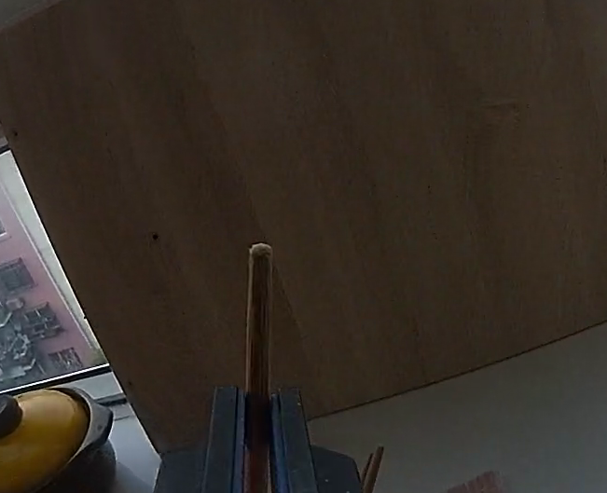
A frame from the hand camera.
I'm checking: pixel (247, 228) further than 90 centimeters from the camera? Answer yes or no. No
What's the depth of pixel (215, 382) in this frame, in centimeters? 49.2
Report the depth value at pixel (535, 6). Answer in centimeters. 39.4
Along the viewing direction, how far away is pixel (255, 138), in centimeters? 42.4
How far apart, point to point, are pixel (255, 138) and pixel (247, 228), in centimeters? 7.2
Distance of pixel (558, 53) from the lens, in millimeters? 407
